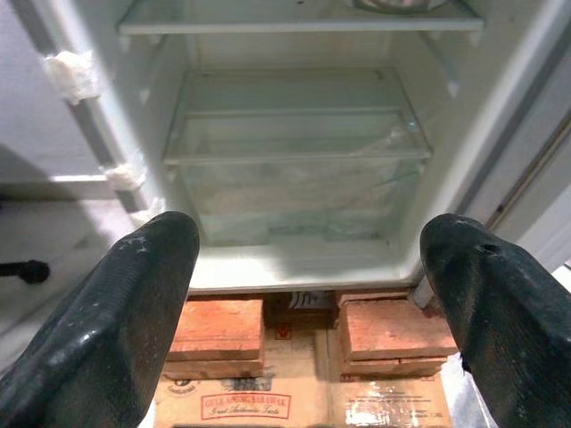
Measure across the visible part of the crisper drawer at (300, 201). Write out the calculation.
Real span ≈ 35.2 cm
Opposite edges: (194, 206), (409, 196)
Span in the image = sqrt((409 - 194)^2 + (206 - 196)^2) = 215 px
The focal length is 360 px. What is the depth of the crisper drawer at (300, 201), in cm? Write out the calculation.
Depth = focal length * real span / span in the image = 360 * 35.2 / 215 = 58.9 cm
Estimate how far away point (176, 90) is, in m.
0.555
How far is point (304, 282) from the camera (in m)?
0.629
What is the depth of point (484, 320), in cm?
7.2
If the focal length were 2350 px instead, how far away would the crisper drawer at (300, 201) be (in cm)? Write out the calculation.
Depth = focal length * real span / span in the image = 2350 * 35.2 / 215 = 384.7 cm
